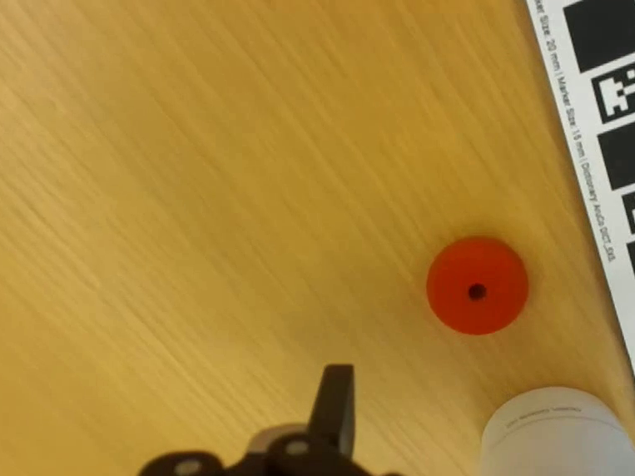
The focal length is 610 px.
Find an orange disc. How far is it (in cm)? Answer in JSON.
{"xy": [478, 275], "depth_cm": 22.2}
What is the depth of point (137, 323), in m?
0.249
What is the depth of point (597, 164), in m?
0.203
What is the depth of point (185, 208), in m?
0.227
